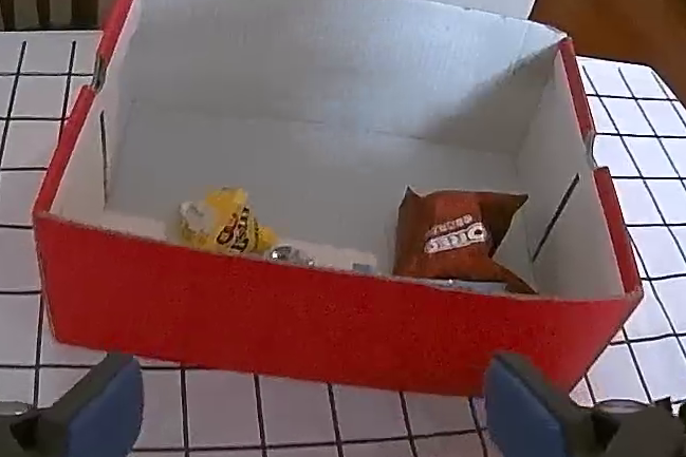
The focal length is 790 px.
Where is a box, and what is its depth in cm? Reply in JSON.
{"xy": [320, 101], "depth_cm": 52.7}
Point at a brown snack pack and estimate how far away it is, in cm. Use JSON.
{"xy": [449, 234], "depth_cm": 42.7}
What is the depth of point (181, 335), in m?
0.37
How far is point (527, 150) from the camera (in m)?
0.53
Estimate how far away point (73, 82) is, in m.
0.53
